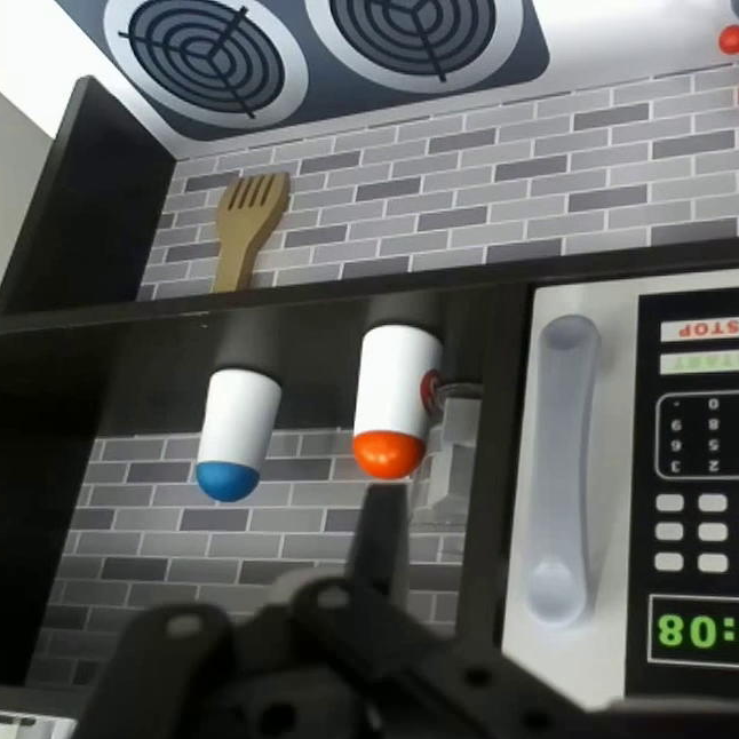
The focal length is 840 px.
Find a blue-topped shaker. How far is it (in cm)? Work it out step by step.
Pixel: (240, 428)
Edges: (226, 501), (248, 369)
Apparent size = sqrt((248 - 226)**2 + (501 - 369)**2) = 134 px
Actual size ~ 6.1 cm
Distance = focal length * actual size / apparent size = 840 * 6.1 / 134 = 38.2 cm
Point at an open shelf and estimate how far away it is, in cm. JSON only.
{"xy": [141, 356], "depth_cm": 38.9}
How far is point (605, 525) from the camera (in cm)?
25.7
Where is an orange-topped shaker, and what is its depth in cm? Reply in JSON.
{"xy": [395, 395], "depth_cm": 32.3}
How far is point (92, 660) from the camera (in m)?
0.447
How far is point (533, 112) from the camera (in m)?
0.486
